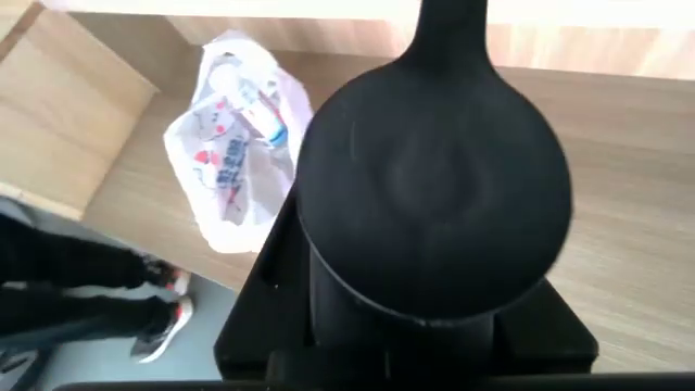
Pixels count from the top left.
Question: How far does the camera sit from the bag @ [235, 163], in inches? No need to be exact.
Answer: 27 inches, roughly.

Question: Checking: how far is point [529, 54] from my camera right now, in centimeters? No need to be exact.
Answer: About 55 centimeters.

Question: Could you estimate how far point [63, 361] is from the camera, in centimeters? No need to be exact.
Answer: It's roughly 147 centimeters from the lens.

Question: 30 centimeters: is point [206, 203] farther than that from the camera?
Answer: yes

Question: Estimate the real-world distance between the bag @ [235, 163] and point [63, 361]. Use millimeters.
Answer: Estimated: 1457 millimeters.

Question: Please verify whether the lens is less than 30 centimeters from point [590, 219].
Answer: no

